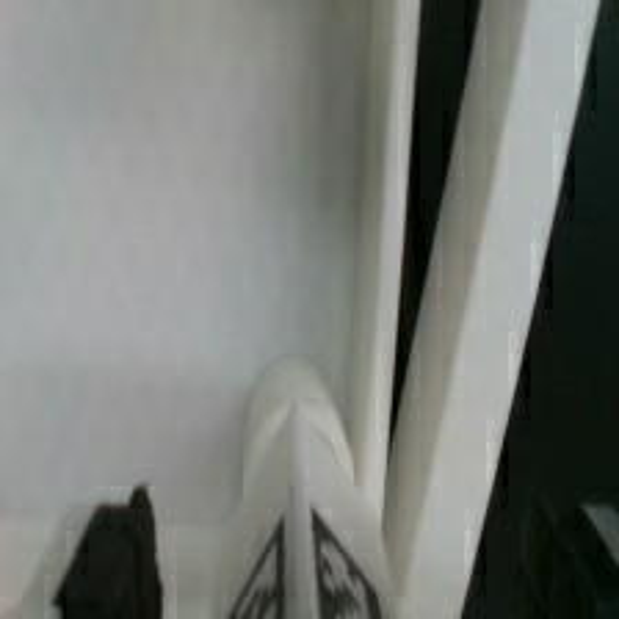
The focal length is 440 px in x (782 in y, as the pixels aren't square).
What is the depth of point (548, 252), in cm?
15.7
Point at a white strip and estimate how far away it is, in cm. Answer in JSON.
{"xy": [526, 73], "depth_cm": 11.9}
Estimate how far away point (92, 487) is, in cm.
14.5
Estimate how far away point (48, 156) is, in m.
0.130
